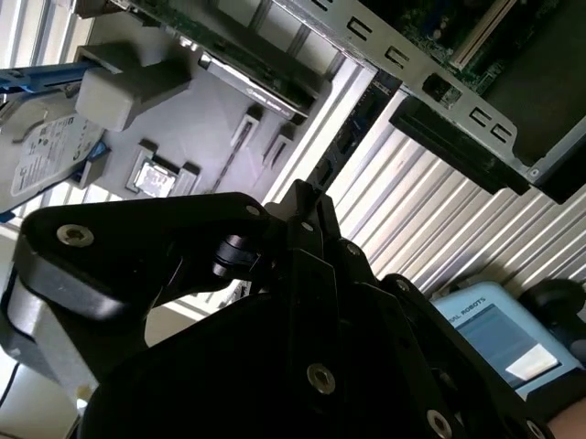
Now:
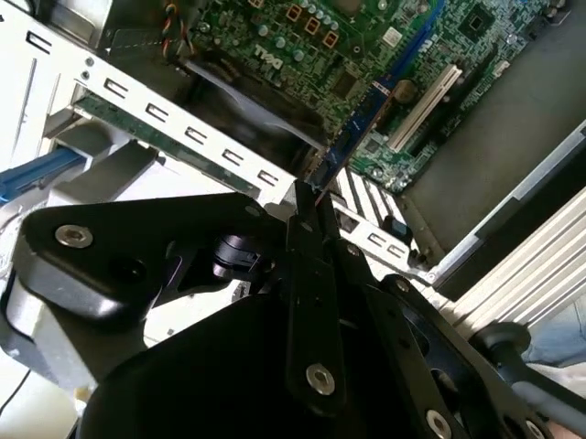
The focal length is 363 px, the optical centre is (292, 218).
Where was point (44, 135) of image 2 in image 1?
[77, 11]
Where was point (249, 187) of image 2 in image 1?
[300, 102]
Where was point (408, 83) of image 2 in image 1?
out of view
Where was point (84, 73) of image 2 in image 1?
out of view
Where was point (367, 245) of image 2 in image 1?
[468, 125]
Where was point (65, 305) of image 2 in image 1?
on the gripper
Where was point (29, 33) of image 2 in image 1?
out of view
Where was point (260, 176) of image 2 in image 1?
[350, 26]
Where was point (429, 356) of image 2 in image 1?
on the gripper
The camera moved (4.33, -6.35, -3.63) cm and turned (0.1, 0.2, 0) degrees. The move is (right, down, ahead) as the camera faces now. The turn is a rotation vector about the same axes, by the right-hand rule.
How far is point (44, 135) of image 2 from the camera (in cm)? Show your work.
Match in image 1: (77, 11)
Lens distortion: small
Without the rotation = (77, 11) rotated by (-0.1, -0.2, 0) degrees = (75, 11)
Disparity in y = 11 - 135 = -124 px
Pixels from centre = 11 - 218 = -207 px
Depth = (focal length · move down - pixels from centre · move ahead) / disparity = (363 · (-6.35) - (-207) · (-3.63)) / (-124) = (-2305.05 - 751.41) / (-124) = -3056.46 / (-124) = 24.6 cm
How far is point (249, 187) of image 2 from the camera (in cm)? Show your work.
Match in image 1: (300, 102)
Lens distortion: small
Without the rotation = (300, 102) rotated by (-0.1, -0.2, 0) degrees = (299, 103)
Disparity in y = 103 - 187 = -84 px
Pixels from centre = 103 - 218 = -115 px
Depth = (focal length · move down - pixels from centre · move ahead) / disparity = (363 · (-6.35) - (-115) · (-3.63)) / (-84) = (-2305.05 - 417.45) / (-84) = -2722.5 / (-84) = 32.4 cm
